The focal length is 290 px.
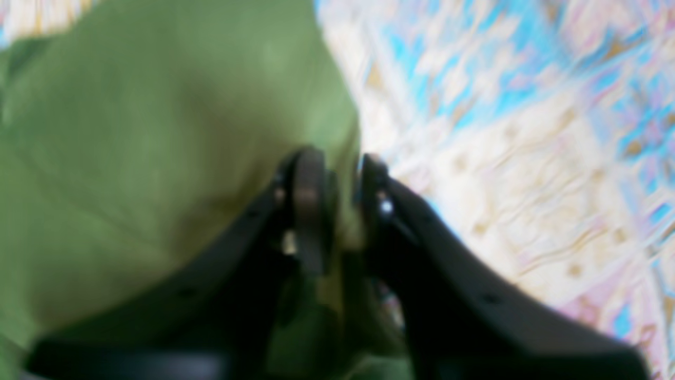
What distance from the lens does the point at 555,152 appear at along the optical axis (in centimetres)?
15.1

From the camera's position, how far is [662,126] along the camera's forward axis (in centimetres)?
16.2

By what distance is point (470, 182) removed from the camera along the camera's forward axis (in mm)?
144

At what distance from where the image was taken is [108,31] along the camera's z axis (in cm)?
12.2

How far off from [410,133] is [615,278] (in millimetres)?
128

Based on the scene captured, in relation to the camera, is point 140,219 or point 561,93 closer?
point 140,219

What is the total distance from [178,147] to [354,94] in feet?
0.273

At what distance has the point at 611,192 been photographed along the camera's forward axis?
15.1cm

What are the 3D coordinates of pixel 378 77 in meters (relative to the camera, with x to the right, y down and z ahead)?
(0.021, -0.057, 0.147)

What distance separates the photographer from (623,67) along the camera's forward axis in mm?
164

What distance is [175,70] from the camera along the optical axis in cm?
12.4

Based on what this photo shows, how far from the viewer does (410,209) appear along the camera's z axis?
0.085 metres

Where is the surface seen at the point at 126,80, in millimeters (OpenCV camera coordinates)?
(-88, -46, 120)

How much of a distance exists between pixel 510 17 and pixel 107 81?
0.203 m

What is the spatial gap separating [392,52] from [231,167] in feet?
0.327

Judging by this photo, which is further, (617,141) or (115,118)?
(617,141)

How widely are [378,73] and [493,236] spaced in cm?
9.9

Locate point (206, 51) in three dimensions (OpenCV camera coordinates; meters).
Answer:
(-0.058, -0.061, 0.127)

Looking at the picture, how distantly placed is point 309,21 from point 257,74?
3.9 centimetres

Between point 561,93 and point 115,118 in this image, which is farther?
point 561,93

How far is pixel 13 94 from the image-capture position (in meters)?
0.112
